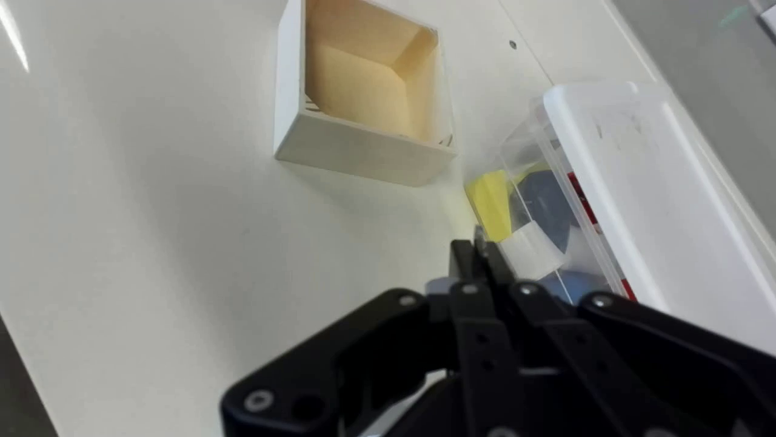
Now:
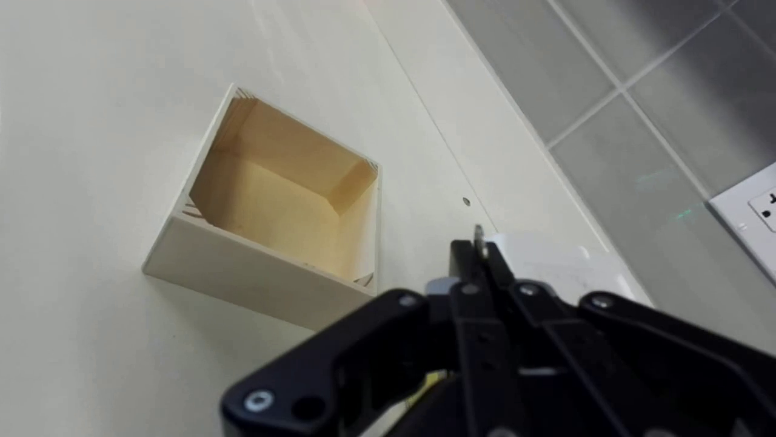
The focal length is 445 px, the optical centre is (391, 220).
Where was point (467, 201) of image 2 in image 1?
[513, 44]
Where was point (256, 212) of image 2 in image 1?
[339, 93]
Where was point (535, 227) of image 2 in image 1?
[581, 62]
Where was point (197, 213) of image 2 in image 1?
[316, 108]
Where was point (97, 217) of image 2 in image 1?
[229, 120]
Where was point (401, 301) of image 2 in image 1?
on the gripper
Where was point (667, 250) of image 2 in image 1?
[713, 70]
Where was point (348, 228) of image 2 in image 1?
[418, 94]
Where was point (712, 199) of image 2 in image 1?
[763, 12]
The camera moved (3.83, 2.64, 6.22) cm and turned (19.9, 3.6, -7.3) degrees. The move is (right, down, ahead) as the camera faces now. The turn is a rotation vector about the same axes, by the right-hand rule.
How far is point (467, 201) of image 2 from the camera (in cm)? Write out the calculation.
In image 1: (513, 44)
Lens distortion: small
With the camera's turn undone = (513, 44) rotated by (-19.9, -3.6, 7.3) degrees = (487, 221)
Shift in x = 487 - 467 = 20 px
Pixels from centre = 487 - 391 = 96 px
Depth = (focal length * move right - pixels from centre * move ahead) / shift = (445 * 3.83 - 96 * 6.22) / 20 = (1704.35 - 597.12) / 20 = 1107.23 / 20 = 55.4 cm
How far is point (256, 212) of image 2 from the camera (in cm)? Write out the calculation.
In image 1: (339, 93)
Lens distortion: small
With the camera's turn undone = (339, 93) rotated by (-19.9, -3.6, 7.3) degrees = (319, 243)
Shift in x = 319 - 256 = 63 px
Pixels from centre = 319 - 391 = -72 px
Depth = (focal length * move right - pixels from centre * move ahead) / shift = (445 * 3.83 - (-72) * 6.22) / 63 = (1704.35 - (-447.84)) / 63 = 2152.19 / 63 = 34.2 cm
